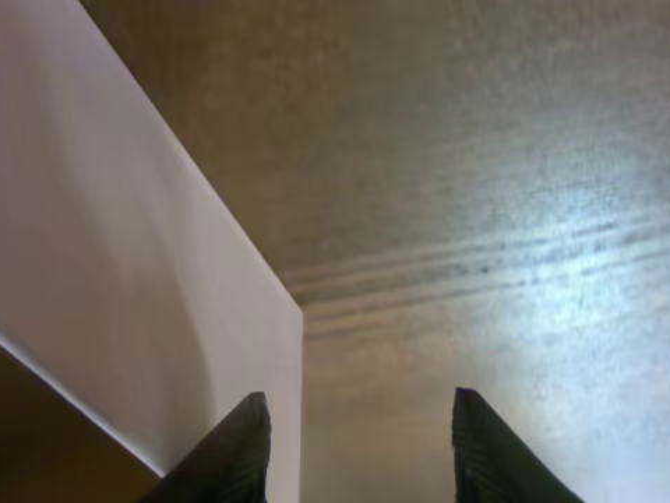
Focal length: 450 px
- Camera distance of pixel (3, 384) (meters)? A rough figure will do. Tell me briefly.
- Depth: 0.21m.
- Work out how far pixel (377, 330) is from pixel (496, 443). Report lengths in meters. A rough figure will do. Tell me briefly.
- My estimate is 0.13m.
- Estimate how far from the lens pixel (496, 443) is. Report lengths in meters. A rough figure will do. Tell me briefly.
- Looks like 0.07m.
- whats closer to the camera pixel (412, 282) or pixel (447, 470)
Tell me briefly.
- Pixel (412, 282) is closest.
- Camera-to-pixel (377, 330) range (meters)? A rough figure will do. Tell me briefly.
- Its depth is about 0.20m.
- Of pixel (567, 389) and pixel (371, 208), which sits deeper in the scene? Tell me briefly.
- Pixel (567, 389) is deeper.
- Roughly how far is pixel (3, 384) from pixel (447, 470) in the actual scene (meters)? A rough figure will do. Tell me briefly.
- They're about 0.22m apart.
